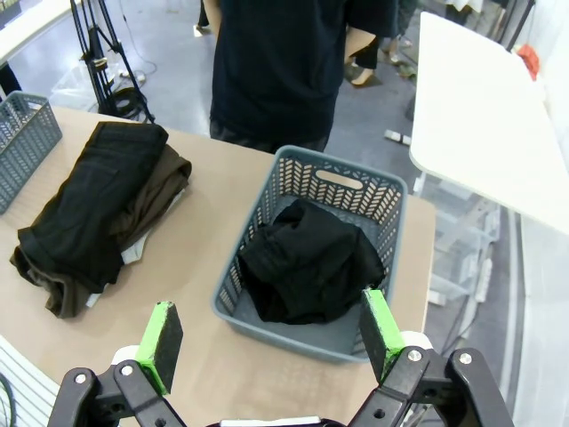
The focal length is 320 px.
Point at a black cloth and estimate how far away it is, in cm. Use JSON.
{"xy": [307, 264], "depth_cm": 42.3}
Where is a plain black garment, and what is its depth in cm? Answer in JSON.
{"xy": [68, 240], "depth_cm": 44.7}
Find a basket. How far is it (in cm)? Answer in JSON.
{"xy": [30, 132], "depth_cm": 58.4}
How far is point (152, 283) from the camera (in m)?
0.526
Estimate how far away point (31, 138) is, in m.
0.595
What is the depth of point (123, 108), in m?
1.990
